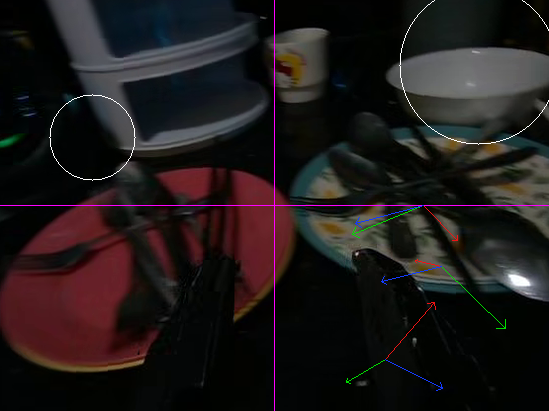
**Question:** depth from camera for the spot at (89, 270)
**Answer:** 30.6 cm

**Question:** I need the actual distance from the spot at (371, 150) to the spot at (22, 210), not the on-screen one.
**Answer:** 37.0 cm

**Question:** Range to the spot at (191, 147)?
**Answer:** 47.8 cm

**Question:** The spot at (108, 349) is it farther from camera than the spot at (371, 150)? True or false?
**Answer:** False

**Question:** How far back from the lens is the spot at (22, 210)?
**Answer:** 43.4 cm

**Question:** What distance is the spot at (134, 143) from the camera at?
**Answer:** 48.2 cm

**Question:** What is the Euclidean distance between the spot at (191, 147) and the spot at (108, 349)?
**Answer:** 29.0 cm

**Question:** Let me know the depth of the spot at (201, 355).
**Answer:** 6.9 cm

